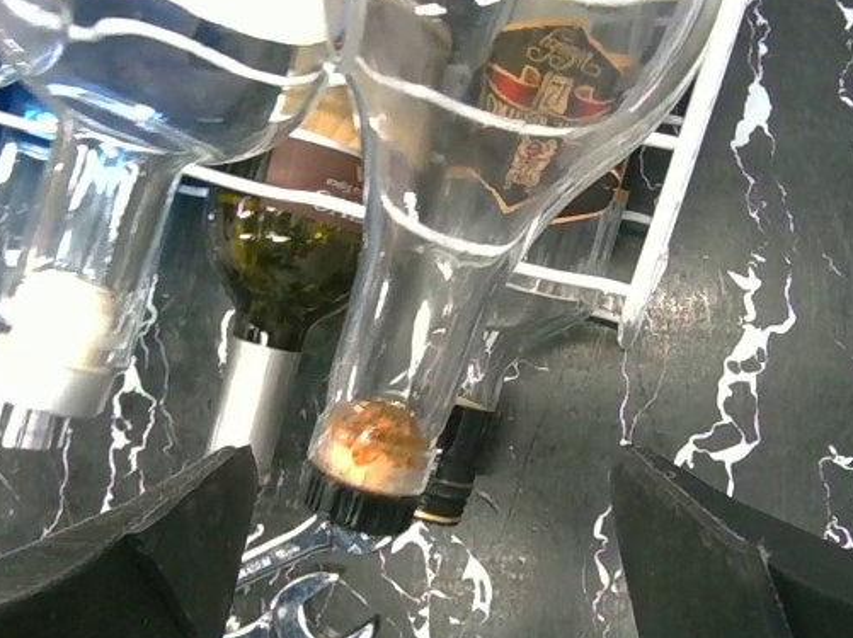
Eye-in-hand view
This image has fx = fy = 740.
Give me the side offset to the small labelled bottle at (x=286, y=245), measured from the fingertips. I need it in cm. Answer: 6 to the left
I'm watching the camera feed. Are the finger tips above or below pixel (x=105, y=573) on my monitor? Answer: above
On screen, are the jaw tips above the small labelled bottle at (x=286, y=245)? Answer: no
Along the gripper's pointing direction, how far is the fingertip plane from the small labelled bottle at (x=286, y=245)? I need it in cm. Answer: 14
